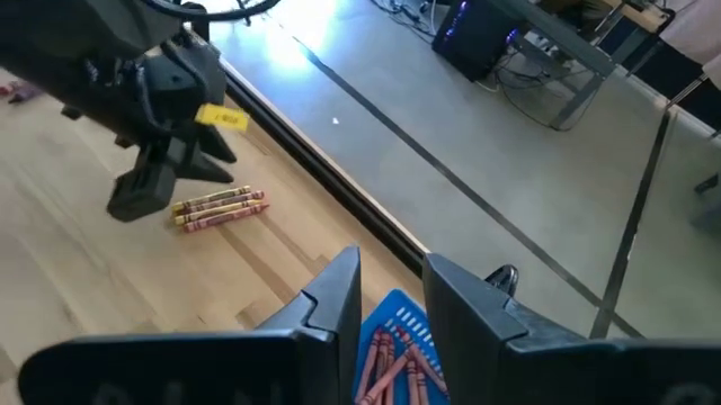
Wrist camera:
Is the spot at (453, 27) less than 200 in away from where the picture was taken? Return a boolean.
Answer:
true
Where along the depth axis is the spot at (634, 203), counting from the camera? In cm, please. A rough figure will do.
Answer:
249 cm
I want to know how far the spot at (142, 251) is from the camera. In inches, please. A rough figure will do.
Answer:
14 in
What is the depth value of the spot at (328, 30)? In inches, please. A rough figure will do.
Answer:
98 in
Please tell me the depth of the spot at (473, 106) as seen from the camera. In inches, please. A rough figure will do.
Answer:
100 in
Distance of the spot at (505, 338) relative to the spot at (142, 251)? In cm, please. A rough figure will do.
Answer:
37 cm
